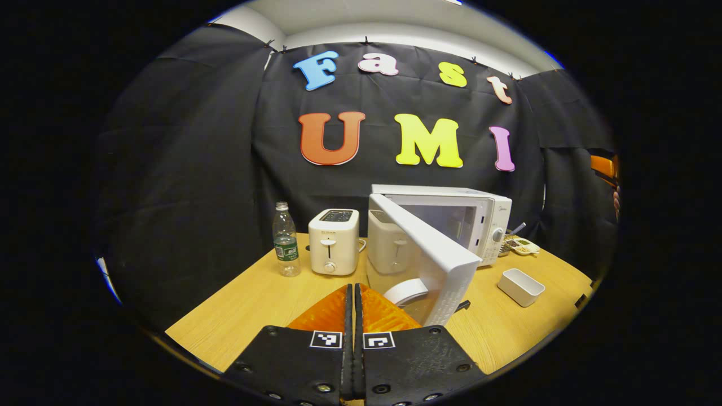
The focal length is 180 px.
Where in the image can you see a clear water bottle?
[285,239]

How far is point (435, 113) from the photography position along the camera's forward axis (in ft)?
2.440

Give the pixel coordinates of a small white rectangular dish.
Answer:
[520,286]

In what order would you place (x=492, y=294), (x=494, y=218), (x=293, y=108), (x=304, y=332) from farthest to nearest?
(x=293, y=108) > (x=494, y=218) > (x=492, y=294) > (x=304, y=332)

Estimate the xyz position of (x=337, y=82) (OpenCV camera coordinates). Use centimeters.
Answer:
(-11.2, -71.2, 70.8)

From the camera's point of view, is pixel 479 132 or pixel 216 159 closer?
pixel 216 159

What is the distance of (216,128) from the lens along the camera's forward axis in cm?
48.7

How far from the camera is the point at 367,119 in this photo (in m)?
0.747

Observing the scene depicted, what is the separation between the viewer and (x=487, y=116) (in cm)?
70.3

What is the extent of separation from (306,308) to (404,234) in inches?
10.75

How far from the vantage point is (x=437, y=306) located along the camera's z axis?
4.60 inches

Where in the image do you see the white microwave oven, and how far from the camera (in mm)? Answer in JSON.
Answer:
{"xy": [479, 212], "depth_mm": 407}

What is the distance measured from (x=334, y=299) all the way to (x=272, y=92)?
3.275 feet

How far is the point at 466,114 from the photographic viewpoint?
2.399 feet

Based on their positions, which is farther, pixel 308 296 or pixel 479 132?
pixel 479 132

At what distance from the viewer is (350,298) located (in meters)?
0.115

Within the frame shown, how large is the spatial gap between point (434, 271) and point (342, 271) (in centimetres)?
34.6

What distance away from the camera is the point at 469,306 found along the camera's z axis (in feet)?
0.907

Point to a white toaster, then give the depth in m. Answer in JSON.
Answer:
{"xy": [334, 242], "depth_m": 0.404}

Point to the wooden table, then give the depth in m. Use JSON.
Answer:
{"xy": [248, 305], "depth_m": 0.266}

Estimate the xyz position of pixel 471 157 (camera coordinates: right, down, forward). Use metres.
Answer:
(0.564, -0.277, 0.751)

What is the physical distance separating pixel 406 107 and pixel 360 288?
903 millimetres
